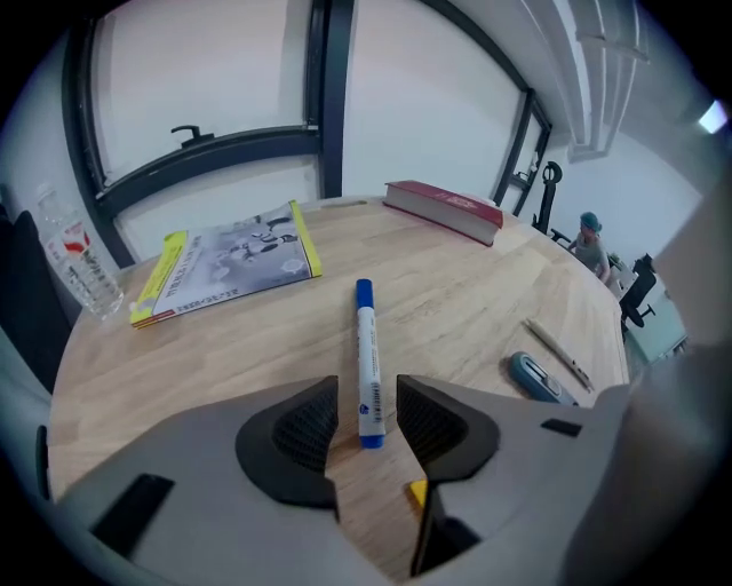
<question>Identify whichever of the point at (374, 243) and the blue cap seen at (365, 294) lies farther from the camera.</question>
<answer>The point at (374, 243) is further.</answer>
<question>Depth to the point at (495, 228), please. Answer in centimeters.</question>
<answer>About 28.1 cm.</answer>
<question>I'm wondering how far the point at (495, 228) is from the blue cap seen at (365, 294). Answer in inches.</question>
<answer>Approximately 12.0 in.</answer>
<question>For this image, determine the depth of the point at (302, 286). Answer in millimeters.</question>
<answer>Looks like 190 mm.</answer>
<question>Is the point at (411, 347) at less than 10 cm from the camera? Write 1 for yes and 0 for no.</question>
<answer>0</answer>
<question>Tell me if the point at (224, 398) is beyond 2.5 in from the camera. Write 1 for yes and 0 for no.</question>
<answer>1</answer>
